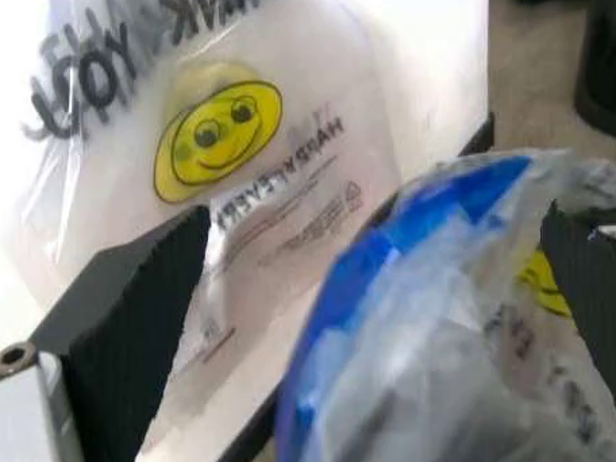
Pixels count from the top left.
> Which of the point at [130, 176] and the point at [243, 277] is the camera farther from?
The point at [243, 277] is further away.
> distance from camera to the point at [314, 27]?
Around 39.6 centimetres.
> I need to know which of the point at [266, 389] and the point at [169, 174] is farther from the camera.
That would be the point at [266, 389].
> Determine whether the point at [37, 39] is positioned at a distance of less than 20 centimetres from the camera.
no
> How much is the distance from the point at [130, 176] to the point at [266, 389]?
32.8 centimetres
